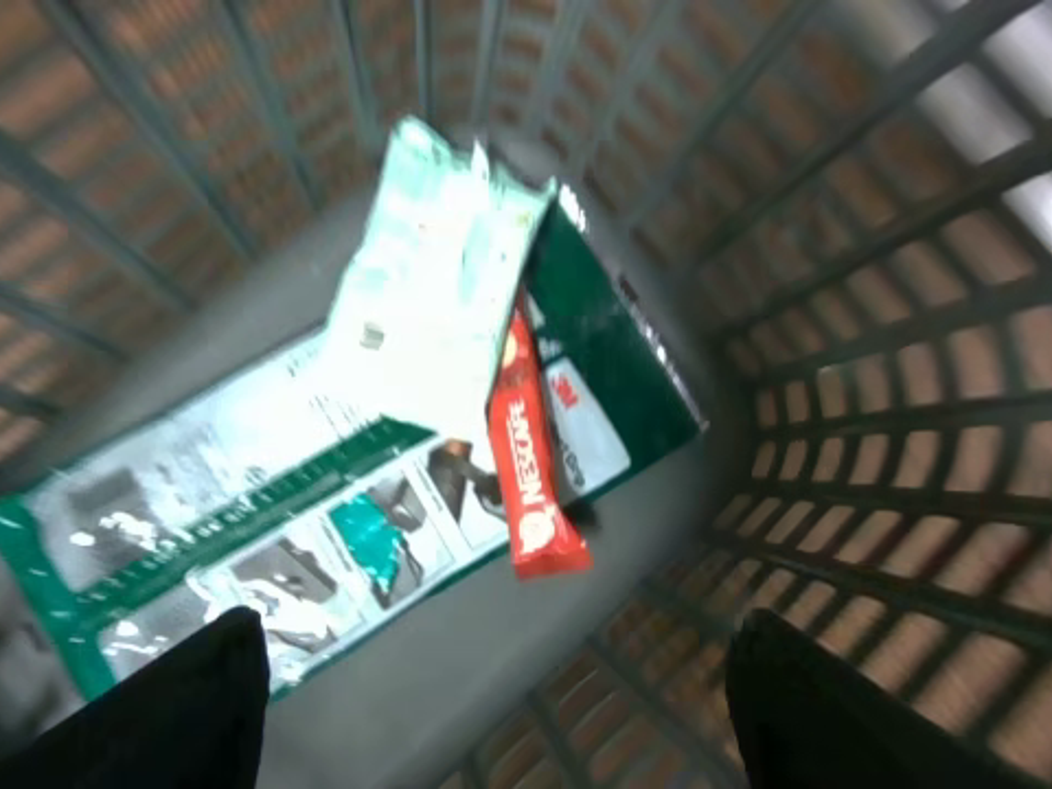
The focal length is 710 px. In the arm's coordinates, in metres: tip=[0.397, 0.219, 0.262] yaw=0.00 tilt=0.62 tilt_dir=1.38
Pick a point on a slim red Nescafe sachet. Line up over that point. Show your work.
Slim red Nescafe sachet: at (549, 551)
Going straight down, the gripper lands at: (424, 544)
Gap right in the picture ≈ 0.053 m
Gap up in the picture ≈ -0.002 m
Picture right, in the arm's axes = (cos(yaw), sin(yaw)) = (cos(0.00), sin(0.00)) = (1.000, 0.000)
Picture up, in the arm's axes = (-sin(yaw), cos(yaw)) = (0.000, 1.000)
Move = gap right × picture right + gap up × picture up = 0.053 × (1.000, 0.000) + (-0.002) × (0.000, 1.000) = (0.053, -0.002) m
New position = tip + move = (0.397, 0.219) + (0.053, -0.002) = (0.450, 0.217) m
Distance to move = √(0.053² + (-0.002)²) = 0.053 m
Lined up before the move (within 0.02 m)? 0.053 ≥ 0.02, so no
